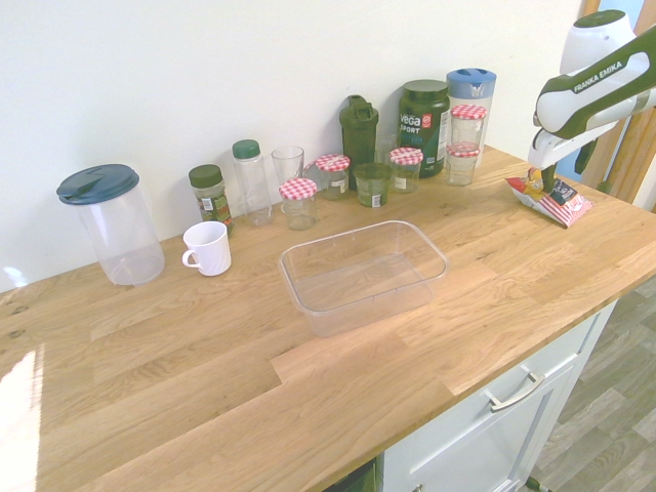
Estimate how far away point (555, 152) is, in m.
0.781
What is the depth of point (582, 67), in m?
0.664
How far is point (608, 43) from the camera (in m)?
0.619
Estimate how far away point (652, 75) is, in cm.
46.6
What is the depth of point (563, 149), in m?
0.786
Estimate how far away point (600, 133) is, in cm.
80.7
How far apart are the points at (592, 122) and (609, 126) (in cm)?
25.6
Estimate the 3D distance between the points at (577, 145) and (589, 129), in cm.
19.1
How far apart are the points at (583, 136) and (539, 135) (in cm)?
11.0
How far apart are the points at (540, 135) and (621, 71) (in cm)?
25.9
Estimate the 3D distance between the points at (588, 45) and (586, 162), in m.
0.301
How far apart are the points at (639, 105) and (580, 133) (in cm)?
8.4
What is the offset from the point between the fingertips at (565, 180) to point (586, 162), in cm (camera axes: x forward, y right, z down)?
-2.7, 3.0, -3.5
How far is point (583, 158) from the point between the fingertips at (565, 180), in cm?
5.6
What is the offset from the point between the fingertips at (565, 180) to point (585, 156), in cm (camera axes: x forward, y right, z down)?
-3.3, 2.4, -4.6
